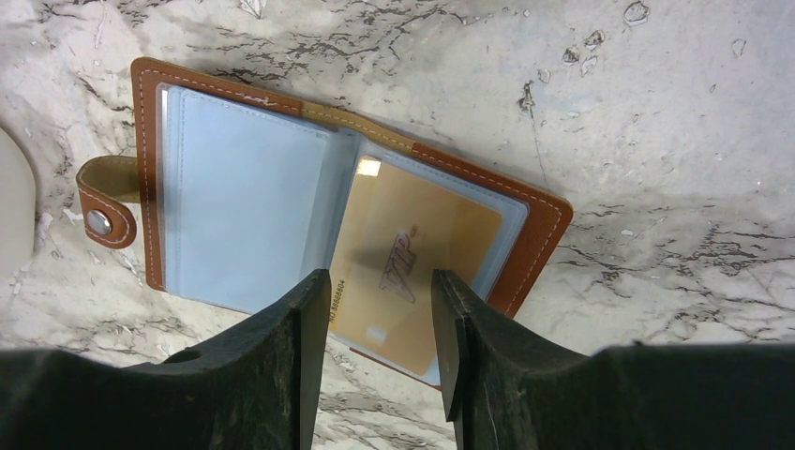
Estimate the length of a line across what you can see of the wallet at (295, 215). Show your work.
Real span ~ 16.4 cm
Edge pixels: (126, 156), (525, 295)
Apparent span = sqrt((525 - 126)**2 + (295 - 156)**2) = 423 px
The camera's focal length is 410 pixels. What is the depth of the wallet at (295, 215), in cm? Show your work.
Distance from the camera = focal length * real span / apparent span = 410 * 16.4 / 423 = 15.9 cm
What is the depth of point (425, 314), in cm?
16.3
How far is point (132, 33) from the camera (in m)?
0.155
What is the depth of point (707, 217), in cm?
13.1
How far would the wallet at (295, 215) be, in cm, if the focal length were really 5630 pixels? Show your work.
Distance from the camera = focal length * real span / apparent span = 5630 * 16.4 / 423 = 218.3 cm
